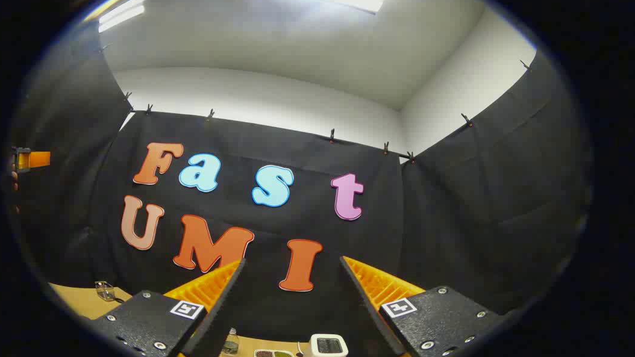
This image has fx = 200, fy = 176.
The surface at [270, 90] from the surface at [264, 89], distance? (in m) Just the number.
0.08
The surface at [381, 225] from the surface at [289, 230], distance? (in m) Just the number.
0.45
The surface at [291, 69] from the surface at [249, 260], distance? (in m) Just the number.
2.53
